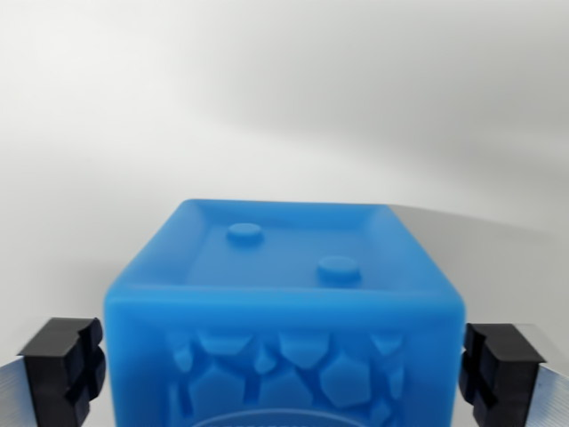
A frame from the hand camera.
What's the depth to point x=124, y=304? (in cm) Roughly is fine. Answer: Depth: 7cm.
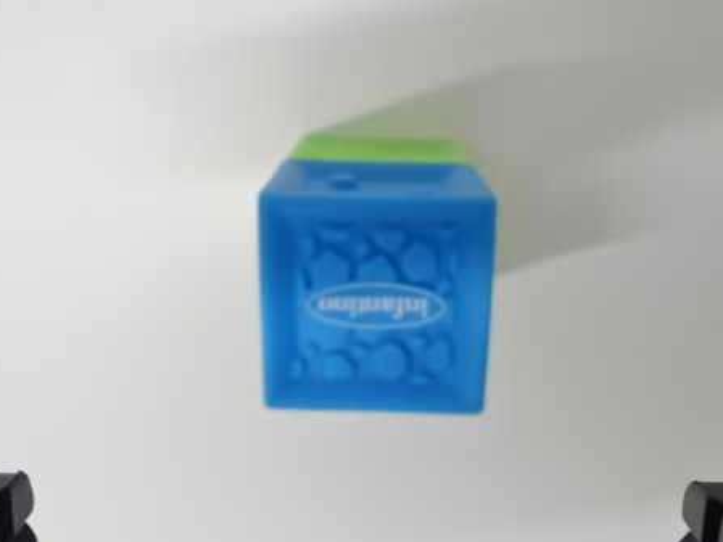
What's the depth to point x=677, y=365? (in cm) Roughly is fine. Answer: Depth: 30cm.
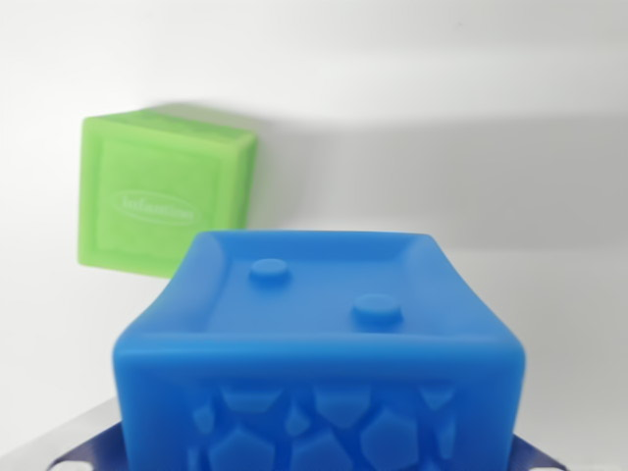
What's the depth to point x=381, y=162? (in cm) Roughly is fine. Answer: Depth: 23cm.
